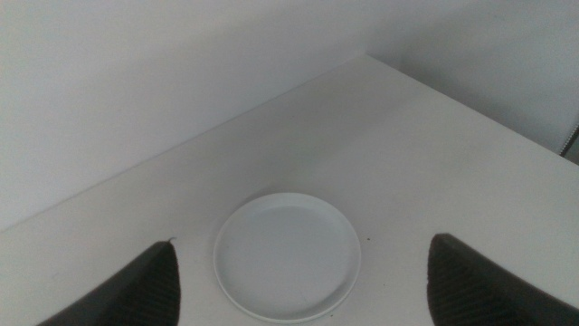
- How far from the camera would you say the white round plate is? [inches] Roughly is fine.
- roughly 21in
